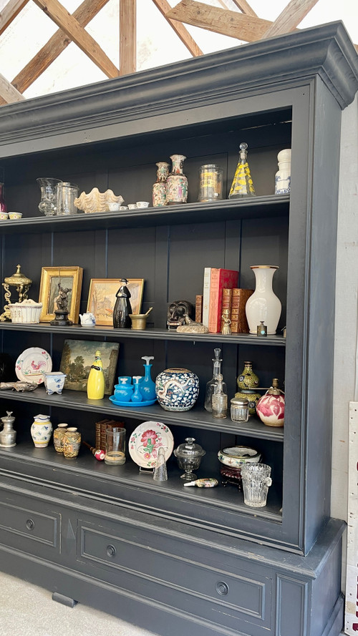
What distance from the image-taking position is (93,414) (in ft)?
8.63

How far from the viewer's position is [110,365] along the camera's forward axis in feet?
8.31

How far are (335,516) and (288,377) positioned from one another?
761mm

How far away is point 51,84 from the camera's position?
319 centimetres

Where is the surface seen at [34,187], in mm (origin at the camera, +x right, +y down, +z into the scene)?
(-860, -773, 2850)

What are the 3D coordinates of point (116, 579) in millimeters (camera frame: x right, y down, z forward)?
(-263, 1096, 2016)

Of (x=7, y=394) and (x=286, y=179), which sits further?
(x=7, y=394)

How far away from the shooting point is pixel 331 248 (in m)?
1.91

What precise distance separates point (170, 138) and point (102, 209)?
1.51ft

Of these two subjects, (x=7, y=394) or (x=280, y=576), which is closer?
(x=280, y=576)

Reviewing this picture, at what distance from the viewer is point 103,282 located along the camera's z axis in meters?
2.55

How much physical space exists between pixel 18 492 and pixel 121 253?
1.28 metres

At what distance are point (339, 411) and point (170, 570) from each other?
3.08ft

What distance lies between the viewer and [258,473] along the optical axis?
1.87 meters

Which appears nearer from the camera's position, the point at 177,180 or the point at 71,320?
the point at 177,180

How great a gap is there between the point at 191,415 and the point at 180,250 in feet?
2.62

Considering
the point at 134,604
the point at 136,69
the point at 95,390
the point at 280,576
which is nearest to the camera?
the point at 280,576

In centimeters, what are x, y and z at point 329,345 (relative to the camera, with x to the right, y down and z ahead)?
(61, 11, 195)

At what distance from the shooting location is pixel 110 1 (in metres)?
2.94

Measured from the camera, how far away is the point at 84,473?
2.23m

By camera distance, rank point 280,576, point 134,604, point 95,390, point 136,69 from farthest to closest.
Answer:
point 136,69, point 95,390, point 134,604, point 280,576

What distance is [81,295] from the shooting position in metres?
2.65

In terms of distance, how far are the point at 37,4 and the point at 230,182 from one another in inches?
67.8
